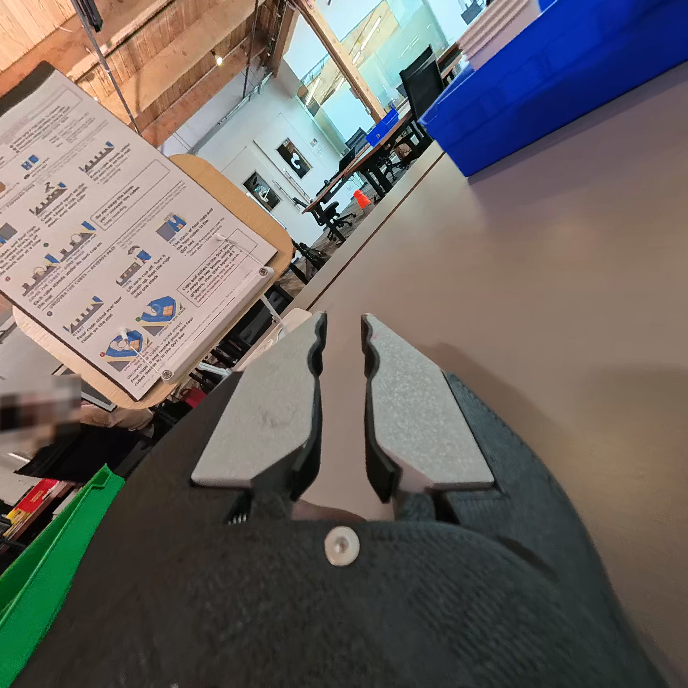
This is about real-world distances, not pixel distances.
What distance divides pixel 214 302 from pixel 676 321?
1.454ft

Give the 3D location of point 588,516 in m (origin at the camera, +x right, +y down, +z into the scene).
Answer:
(0.089, 0.063, 0.107)

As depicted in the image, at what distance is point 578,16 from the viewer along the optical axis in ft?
0.792

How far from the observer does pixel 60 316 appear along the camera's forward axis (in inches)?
15.46

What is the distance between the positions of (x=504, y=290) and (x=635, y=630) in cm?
18.2

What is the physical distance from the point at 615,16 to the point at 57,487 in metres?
3.134

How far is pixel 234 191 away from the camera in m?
0.441

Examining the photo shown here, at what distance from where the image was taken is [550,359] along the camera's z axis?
0.156 meters

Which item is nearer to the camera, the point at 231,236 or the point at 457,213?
the point at 457,213

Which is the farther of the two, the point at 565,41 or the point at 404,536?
the point at 565,41

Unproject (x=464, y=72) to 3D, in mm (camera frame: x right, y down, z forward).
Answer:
(182, -411, 437)

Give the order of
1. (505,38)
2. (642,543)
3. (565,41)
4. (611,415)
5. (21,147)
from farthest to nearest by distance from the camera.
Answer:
(21,147) → (505,38) → (565,41) → (611,415) → (642,543)

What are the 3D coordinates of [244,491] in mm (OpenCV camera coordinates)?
(-21, 31, 63)

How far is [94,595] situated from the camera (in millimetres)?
48

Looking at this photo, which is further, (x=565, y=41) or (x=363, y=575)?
(x=565, y=41)

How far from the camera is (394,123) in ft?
8.720

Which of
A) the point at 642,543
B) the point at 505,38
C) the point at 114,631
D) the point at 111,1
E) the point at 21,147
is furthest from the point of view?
the point at 111,1

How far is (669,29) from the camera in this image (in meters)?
0.224

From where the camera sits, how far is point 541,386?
0.149m

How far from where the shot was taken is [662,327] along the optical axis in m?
0.128

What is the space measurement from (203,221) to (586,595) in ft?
1.658

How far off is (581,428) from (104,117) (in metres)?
0.665
